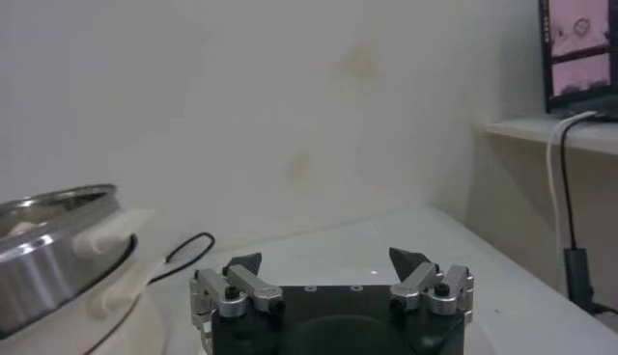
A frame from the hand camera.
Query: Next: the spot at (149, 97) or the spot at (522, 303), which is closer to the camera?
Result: the spot at (522, 303)
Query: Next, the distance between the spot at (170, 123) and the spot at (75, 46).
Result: approx 19.3 cm
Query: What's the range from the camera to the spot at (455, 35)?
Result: Maybe 62.2 cm.
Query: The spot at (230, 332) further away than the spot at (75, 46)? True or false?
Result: false
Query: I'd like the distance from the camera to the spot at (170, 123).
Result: Its depth is about 59.0 cm.
